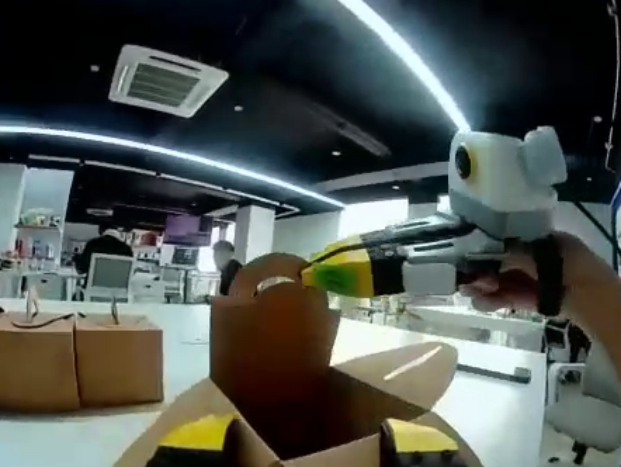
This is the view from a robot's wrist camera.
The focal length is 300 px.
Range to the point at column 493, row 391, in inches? around 13.9 inches
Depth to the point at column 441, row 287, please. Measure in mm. around 165 millimetres
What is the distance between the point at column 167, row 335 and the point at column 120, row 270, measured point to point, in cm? around 222.4 centimetres
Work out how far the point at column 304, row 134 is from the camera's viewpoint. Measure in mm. around 3706 millimetres
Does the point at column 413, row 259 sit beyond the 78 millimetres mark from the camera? yes
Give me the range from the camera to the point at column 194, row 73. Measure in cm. around 207.0 centimetres
